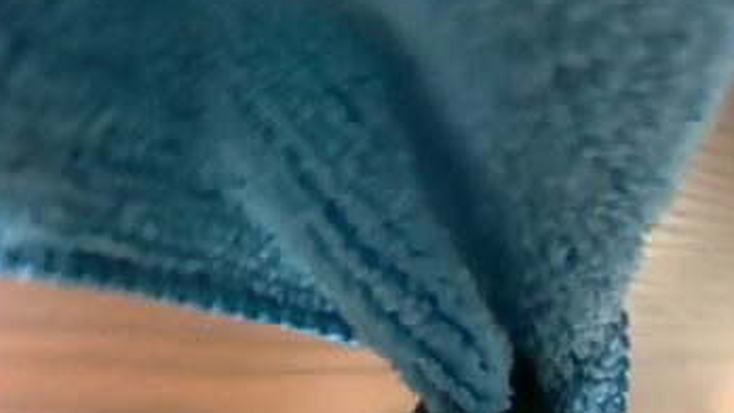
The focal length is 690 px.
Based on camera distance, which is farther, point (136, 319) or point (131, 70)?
point (136, 319)

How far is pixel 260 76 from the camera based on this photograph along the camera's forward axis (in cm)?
10.6

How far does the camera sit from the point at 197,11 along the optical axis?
0.098 m

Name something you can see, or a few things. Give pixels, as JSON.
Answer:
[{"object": "cloth", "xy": [334, 60]}]

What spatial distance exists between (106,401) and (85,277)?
0.038 metres

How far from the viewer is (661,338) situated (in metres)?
0.221

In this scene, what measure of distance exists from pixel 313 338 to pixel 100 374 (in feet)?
0.137

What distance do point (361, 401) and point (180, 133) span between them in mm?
101

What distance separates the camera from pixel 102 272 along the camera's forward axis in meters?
0.123

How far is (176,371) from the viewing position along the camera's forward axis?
0.492ft

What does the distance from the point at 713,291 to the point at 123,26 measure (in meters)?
0.193

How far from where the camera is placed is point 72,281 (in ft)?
0.404

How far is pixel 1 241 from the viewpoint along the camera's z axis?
11.3 cm

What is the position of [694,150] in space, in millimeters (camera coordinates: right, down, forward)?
(78, -13, 154)

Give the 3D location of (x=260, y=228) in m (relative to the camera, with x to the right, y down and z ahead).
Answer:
(-0.017, 0.004, 0.120)

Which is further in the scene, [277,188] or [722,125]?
[722,125]

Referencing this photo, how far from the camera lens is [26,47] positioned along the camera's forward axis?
0.095 m

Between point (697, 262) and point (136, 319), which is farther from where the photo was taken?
point (697, 262)
